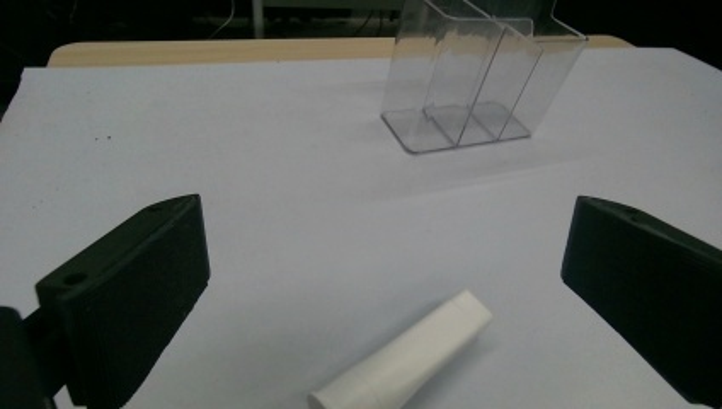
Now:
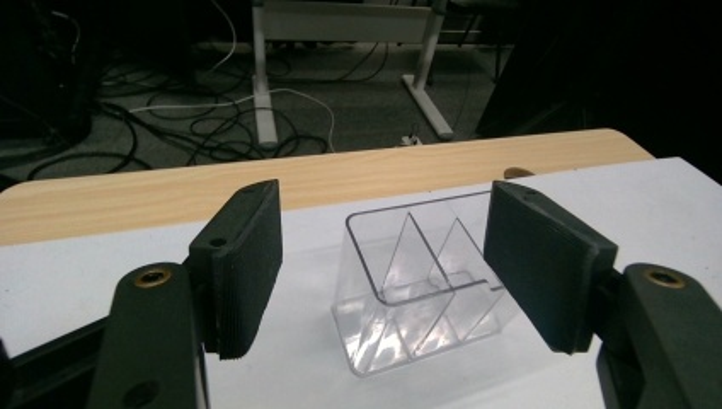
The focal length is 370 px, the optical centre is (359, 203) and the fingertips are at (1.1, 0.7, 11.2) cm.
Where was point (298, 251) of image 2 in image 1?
[340, 84]
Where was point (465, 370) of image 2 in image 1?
[504, 157]
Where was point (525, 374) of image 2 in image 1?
[555, 162]
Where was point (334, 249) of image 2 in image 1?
[375, 84]
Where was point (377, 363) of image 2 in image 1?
[428, 145]
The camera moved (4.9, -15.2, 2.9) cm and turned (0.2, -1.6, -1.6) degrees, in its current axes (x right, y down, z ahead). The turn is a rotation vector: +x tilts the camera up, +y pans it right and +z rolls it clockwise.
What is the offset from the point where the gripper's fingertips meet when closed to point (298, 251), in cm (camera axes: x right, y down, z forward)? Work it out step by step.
Same point in image 1: (340, 84)
Lens distortion: small
With the camera's turn undone = (340, 84) rotated by (-0.2, 1.6, 1.6) degrees = (354, 85)
Shift in y = 85 - 251 = -166 px
Pixels from centre = 85 - 203 = -118 px
Depth = (focal length · move down - pixels from centre · move ahead) / shift = (370 · (-15.2) - (-118) · 2.9) / (-166) = (-5624 - (-342.2)) / (-166) = -5281.8 / (-166) = 31.8 cm
Right of the camera = (x - centre x) · depth / focal length = (298 - 359) · 31.8 / 370 = -5.2 cm
Down from the camera = (y - centre y) · depth / focal length = (251 - 203) · 31.8 / 370 = 4.1 cm
From the fingertips = (right, down, depth) - fingertips = (-5.2, 4.1, 31.8) - (1.1, 0.7, 11.2) = (-6.3, 3.4, 20.6) cm
Between the fingers? no
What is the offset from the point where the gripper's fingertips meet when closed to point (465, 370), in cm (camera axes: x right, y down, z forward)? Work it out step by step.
Same point in image 1: (504, 157)
Lens distortion: small
With the camera's turn undone = (504, 157) rotated by (-0.2, 1.6, 1.6) degrees = (517, 162)
Shift in y = 162 - 370 = -208 px
Pixels from centre = 162 - 203 = -41 px
Depth = (focal length · move down - pixels from centre · move ahead) / shift = (370 · (-15.2) - (-41) · 2.9) / (-208) = (-5624 - (-118.9)) / (-208) = -5505.1 / (-208) = 26.5 cm
Right of the camera ≈ 7.7 cm
Down from the camera ≈ 12.0 cm
From the fingertips = (right, down, depth) - fingertips = (7.7, 12.0, 26.5) - (1.1, 0.7, 11.2) = (6.6, 11.3, 15.3) cm
Between the fingers? no
